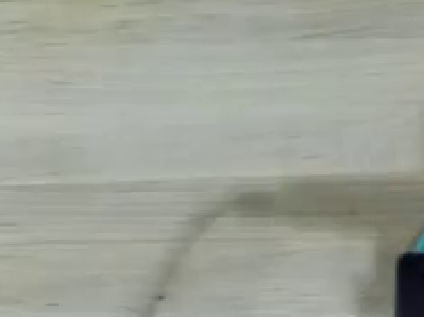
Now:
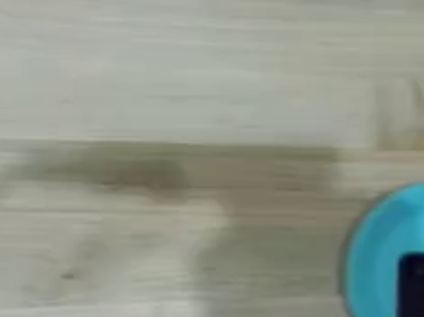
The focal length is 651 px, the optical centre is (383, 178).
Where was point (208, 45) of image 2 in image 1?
[267, 87]
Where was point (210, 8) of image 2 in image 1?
[267, 54]
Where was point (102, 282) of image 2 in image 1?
[185, 304]
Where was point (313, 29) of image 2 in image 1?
[362, 63]
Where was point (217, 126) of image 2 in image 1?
[278, 159]
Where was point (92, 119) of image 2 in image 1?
[171, 161]
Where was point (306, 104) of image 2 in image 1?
[359, 133]
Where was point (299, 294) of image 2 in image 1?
[361, 312]
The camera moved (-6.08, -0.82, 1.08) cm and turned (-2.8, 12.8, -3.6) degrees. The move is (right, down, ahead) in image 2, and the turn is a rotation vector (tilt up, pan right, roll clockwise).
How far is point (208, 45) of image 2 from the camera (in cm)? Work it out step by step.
In image 1: (267, 87)
Lens distortion: small
Without the rotation = (267, 87) rotated by (2.8, -12.8, 3.6) degrees = (114, 34)
Shift in x = 114 − 208 = -94 px
Pixels from centre = 114 − 383 = -269 px
Depth = (focal length × move right − pixels from centre × move ahead) / shift = (651 × (-6.08) − (-269) × 1.08) / (-94) = (-3958.08 − (-290.52)) / (-94) = -3667.56 / (-94) = 39.0 cm
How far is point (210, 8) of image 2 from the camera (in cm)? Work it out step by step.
In image 1: (267, 54)
Lens distortion: small
Without the rotation = (267, 54) rotated by (2.8, -12.8, 3.6) degrees = (116, -1)
Shift in x = 116 − 210 = -94 px
Pixels from centre = 116 − 383 = -267 px
Depth = (focal length × move right − pixels from centre × move ahead) / shift = (651 × (-6.08) − (-267) × 1.08) / (-94) = (-3958.08 − (-288.36)) / (-94) = -3669.72 / (-94) = 39.0 cm
